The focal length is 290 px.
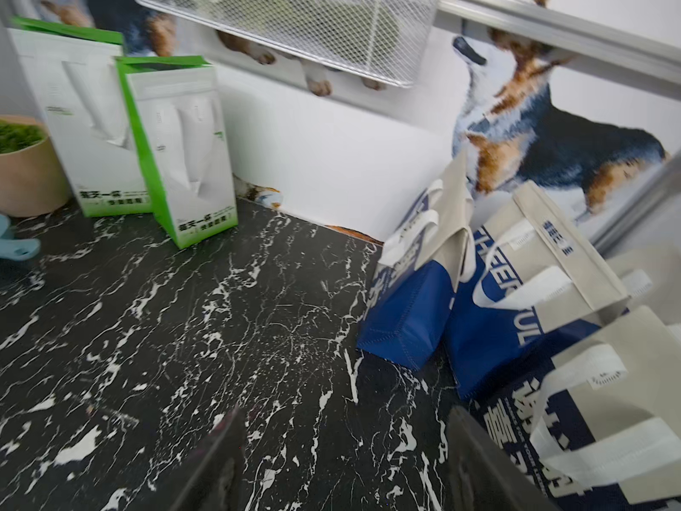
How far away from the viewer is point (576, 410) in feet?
0.879

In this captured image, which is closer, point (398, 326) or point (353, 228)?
point (398, 326)

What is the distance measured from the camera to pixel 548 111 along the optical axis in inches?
17.56

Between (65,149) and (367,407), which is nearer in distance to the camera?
(367,407)

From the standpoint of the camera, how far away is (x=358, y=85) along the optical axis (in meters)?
0.492

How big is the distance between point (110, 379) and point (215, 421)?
0.147 metres

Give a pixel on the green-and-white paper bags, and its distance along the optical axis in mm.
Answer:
(182, 146), 427 mm

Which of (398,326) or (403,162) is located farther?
(403,162)

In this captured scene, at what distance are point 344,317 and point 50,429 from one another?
0.385 m

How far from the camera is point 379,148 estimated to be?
54.9cm

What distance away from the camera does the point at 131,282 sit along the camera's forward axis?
47.2 cm

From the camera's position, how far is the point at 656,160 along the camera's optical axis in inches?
17.62

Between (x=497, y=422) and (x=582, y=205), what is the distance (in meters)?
0.410

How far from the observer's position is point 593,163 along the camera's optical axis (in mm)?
472

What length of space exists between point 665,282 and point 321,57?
1.671 feet

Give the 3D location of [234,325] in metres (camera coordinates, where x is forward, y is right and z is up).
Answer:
(0.455, -0.167, -0.103)

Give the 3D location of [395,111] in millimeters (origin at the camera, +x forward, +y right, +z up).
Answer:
(502, 96, 236)

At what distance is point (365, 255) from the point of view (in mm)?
614
